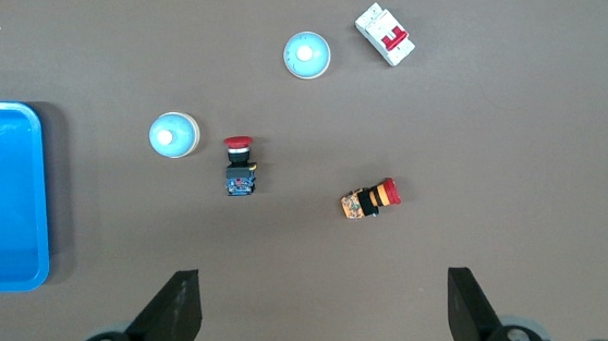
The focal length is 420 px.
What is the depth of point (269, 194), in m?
0.602
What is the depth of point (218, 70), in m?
0.589
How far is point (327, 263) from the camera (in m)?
0.609
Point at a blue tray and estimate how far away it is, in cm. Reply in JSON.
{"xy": [23, 191], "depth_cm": 59.7}
